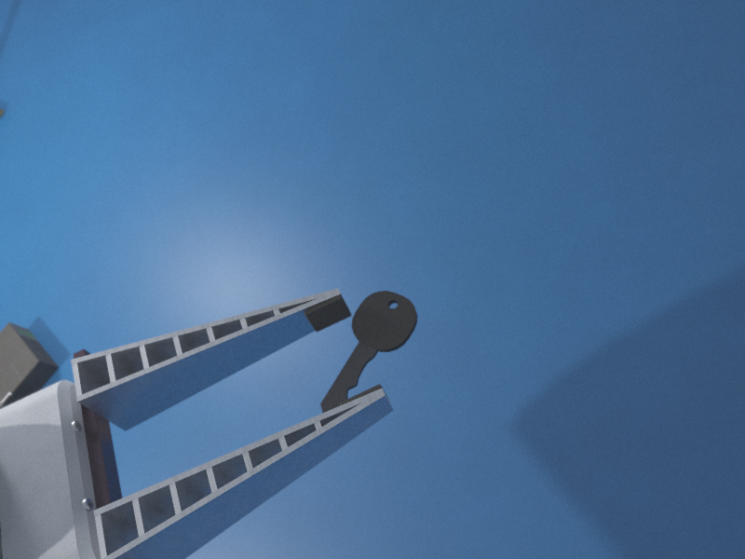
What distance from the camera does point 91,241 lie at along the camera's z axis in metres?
0.777

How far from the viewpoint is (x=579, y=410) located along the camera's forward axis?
0.533 m

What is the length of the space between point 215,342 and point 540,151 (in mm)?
423

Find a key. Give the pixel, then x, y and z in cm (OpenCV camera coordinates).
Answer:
(372,338), at (0.0, 2.4, 28.4)

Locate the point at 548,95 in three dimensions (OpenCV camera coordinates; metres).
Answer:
(0.162, -0.169, 0.640)

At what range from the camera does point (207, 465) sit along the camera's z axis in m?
0.258

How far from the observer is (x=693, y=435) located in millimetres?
499

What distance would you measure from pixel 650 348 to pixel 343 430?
0.346 meters

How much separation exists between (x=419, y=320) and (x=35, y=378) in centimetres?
40.7

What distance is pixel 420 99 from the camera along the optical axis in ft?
2.260

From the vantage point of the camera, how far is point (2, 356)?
0.724 meters

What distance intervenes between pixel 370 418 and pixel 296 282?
0.402 m

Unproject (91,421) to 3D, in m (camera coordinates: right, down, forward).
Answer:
(-0.117, 0.059, 0.290)

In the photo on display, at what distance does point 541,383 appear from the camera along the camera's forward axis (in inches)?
21.65

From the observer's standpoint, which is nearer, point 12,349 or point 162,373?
point 162,373

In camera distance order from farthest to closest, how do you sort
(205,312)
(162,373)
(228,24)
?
(228,24)
(205,312)
(162,373)

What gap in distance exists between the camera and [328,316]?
29.6 cm

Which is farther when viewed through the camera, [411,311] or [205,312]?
[205,312]
